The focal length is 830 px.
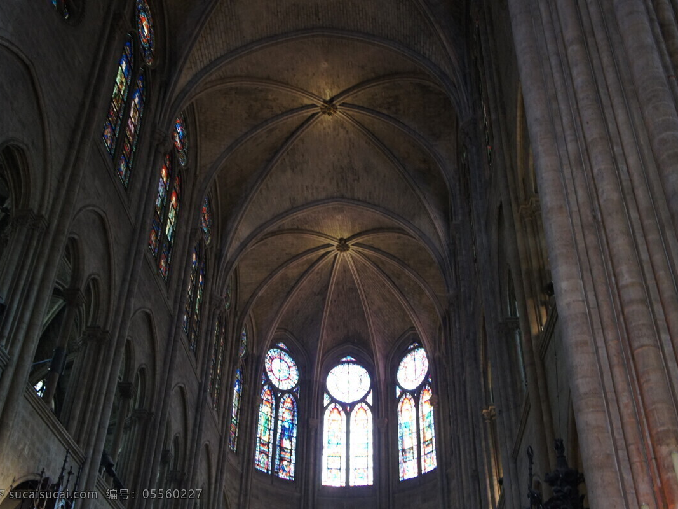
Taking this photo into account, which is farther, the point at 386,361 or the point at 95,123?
the point at 386,361

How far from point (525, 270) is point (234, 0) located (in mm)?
11810

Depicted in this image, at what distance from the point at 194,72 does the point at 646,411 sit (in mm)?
16533

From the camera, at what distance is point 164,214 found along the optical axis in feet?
66.9

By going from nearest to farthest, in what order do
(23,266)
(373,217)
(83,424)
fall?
1. (23,266)
2. (83,424)
3. (373,217)

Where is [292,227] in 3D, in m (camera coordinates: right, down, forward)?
(-1.58, -0.92, 28.36)

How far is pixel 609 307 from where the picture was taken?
7.37 meters

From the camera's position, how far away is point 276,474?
95.3ft

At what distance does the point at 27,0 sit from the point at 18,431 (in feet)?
21.3

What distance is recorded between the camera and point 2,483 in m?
11.3

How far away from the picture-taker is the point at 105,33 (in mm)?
16148

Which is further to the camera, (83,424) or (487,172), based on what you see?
(487,172)

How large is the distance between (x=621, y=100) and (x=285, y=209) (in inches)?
767

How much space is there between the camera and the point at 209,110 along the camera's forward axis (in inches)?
934

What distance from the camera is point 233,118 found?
2397 cm

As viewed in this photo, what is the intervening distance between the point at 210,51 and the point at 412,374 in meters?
15.1

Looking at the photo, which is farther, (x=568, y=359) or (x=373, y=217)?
(x=373, y=217)

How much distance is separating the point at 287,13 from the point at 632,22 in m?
14.3

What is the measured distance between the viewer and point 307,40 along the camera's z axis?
22.4m

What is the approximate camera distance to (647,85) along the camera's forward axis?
7944 millimetres

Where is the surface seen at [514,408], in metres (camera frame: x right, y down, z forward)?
(3.01, 2.65, 14.37)

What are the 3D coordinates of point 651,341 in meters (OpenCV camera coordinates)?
(2.57, 0.72, 6.89)

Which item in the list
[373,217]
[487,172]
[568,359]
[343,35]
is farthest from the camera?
[373,217]
